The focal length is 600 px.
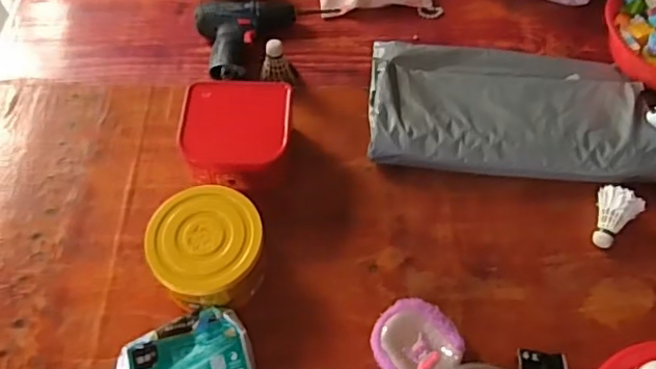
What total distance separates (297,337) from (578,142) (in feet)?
1.579

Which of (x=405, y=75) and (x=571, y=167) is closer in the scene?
(x=571, y=167)

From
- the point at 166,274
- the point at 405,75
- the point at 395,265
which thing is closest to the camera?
the point at 166,274

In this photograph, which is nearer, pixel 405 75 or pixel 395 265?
pixel 395 265

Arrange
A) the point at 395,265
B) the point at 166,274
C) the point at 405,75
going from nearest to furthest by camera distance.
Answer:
the point at 166,274
the point at 395,265
the point at 405,75

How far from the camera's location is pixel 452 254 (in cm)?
81.7

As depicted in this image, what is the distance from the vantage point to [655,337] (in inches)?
29.90

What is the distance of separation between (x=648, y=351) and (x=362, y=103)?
0.515m

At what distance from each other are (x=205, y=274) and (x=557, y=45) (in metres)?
0.700

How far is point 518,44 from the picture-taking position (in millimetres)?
1011

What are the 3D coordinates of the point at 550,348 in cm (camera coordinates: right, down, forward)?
(28.1, 20.5, 75.3)

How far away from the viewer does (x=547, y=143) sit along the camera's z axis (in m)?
0.850

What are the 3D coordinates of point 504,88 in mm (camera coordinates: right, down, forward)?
(283, -152, 935)

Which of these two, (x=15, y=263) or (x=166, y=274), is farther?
(x=15, y=263)

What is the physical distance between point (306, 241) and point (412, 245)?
14.6cm

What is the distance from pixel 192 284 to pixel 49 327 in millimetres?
207

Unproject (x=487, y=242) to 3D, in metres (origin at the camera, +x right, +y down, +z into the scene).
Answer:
(0.224, 0.081, 0.835)

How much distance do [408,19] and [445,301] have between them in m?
0.508

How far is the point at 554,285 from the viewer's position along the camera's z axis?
2.596 ft

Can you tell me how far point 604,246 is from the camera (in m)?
0.811

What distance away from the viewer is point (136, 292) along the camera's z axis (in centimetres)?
81.1

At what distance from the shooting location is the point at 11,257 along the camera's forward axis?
0.839 m

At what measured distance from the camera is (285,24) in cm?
100.3
